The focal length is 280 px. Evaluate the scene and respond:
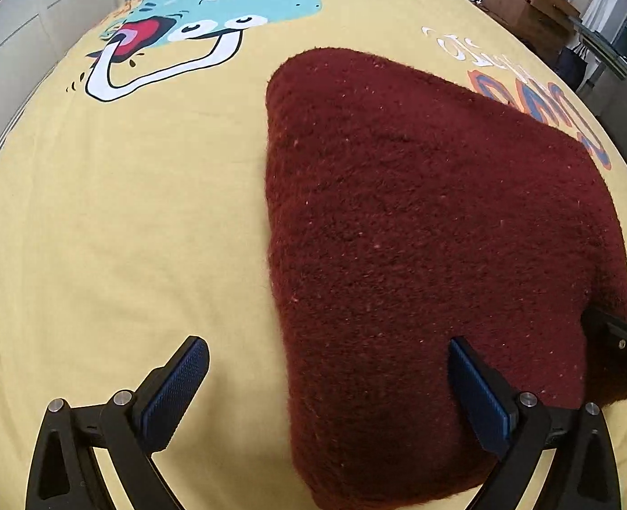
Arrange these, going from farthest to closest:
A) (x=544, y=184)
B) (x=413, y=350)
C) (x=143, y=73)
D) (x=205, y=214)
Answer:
(x=143, y=73) > (x=205, y=214) > (x=544, y=184) > (x=413, y=350)

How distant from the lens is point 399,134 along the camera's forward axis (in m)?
0.110

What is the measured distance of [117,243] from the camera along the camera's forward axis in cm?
17.0

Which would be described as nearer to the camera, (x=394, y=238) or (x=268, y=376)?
(x=394, y=238)

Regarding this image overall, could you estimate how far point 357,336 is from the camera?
9.5cm

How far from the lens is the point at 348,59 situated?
0.119 meters

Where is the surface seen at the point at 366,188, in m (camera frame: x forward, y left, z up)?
(0.106, -0.021, 0.026)

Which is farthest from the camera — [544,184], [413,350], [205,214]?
[205,214]

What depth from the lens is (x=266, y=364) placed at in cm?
14.8

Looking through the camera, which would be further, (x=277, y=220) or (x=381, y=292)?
(x=277, y=220)

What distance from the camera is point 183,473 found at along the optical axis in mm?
119

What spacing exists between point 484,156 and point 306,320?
0.382 feet

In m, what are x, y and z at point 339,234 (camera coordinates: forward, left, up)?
(0.104, -0.010, 0.008)

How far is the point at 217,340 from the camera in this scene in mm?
151

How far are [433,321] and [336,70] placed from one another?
4.88 inches

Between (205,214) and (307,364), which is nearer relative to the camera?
(307,364)

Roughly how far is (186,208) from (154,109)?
143 mm

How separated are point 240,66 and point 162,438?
0.325 metres

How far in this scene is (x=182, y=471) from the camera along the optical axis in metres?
0.119

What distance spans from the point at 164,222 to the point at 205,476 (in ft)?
0.564

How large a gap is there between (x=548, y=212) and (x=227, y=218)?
0.198m

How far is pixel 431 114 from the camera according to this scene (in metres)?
0.116

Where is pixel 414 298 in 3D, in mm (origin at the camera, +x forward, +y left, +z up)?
(98, -37, -16)
